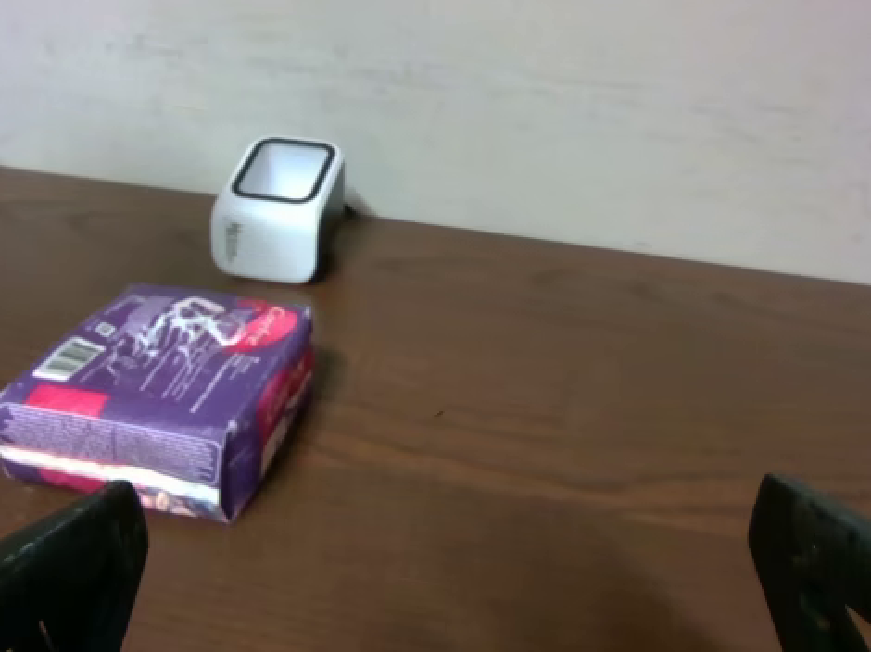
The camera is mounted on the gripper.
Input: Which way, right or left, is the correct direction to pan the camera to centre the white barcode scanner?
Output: left
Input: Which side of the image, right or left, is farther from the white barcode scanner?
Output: right
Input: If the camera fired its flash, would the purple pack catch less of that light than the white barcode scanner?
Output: no
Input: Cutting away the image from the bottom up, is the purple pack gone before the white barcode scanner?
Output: yes
